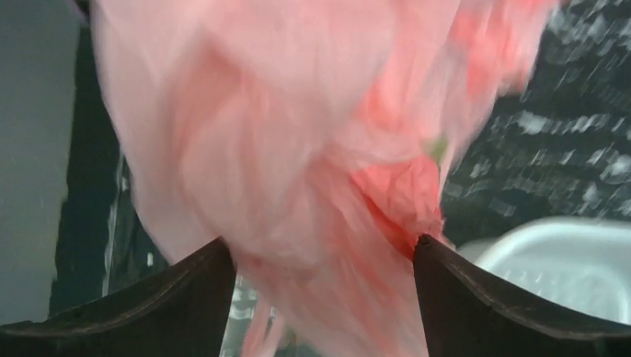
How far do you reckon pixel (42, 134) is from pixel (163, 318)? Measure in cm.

43.2 centimetres

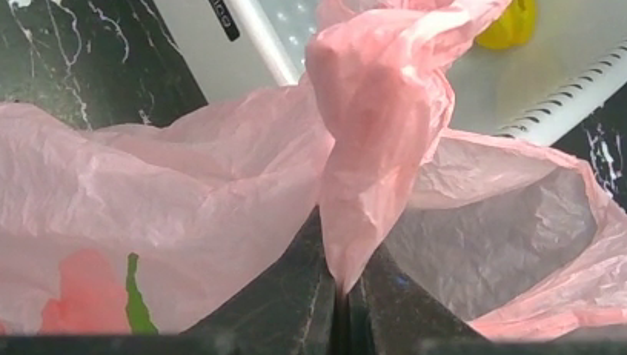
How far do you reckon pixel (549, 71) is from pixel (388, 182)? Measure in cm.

44.1 centimetres

